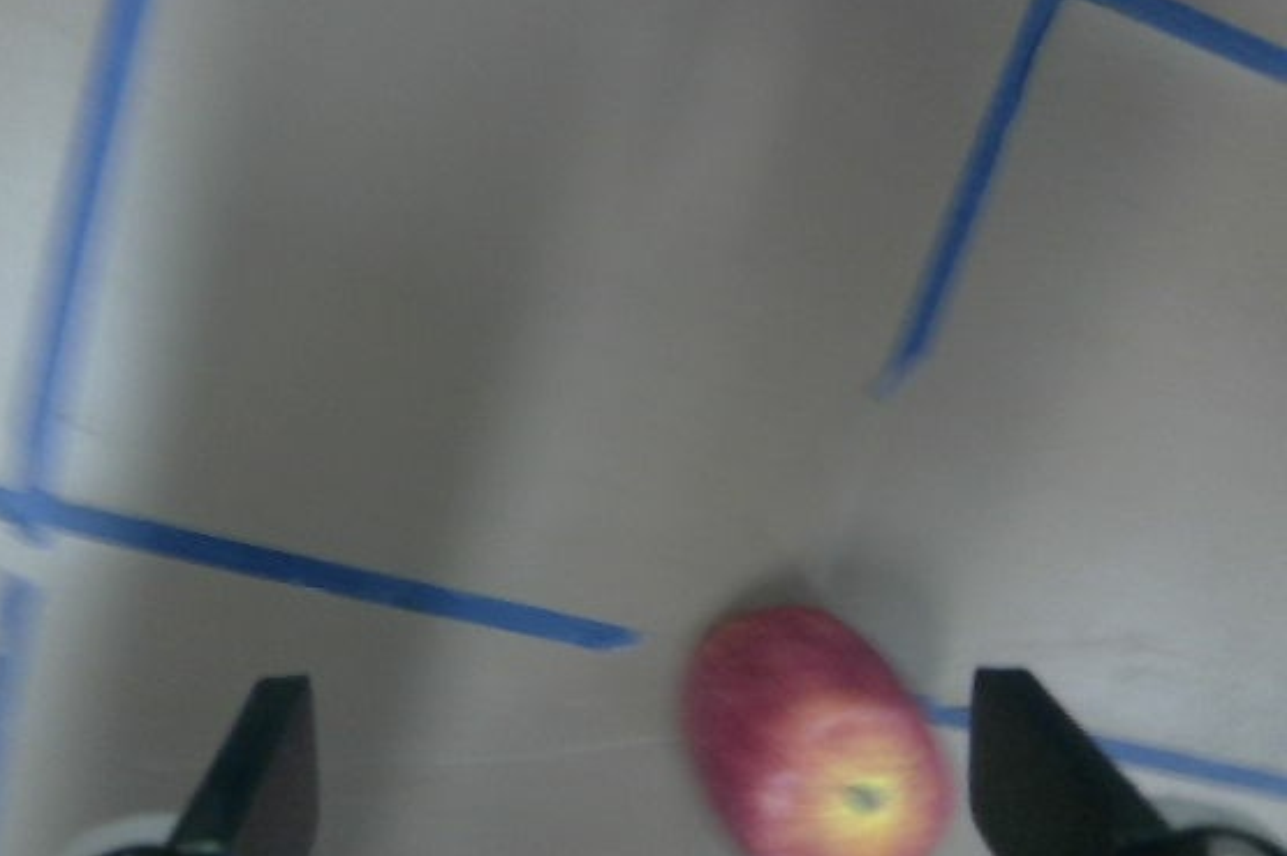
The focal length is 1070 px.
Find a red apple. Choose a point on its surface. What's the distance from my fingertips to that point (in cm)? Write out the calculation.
Where the fingertips would meet: pixel (635, 694), depth: about 16.0 cm
Red apple: pixel (815, 755), depth: about 29.3 cm
Ahead = object depth - fingertip depth = 29.3 - 16.0 = 13.3 cm
Right of the fingertips: about 5.9 cm
Down from the fingertips: about 6.4 cm
Total distance = sqrt(ahead^2 + right^2 + down^2) = sqrt(13.3^2 + 5.9^2 + 6.4^2) = 15.9 cm
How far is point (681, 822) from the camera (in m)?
0.365
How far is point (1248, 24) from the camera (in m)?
0.333
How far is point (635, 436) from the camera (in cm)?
33.2
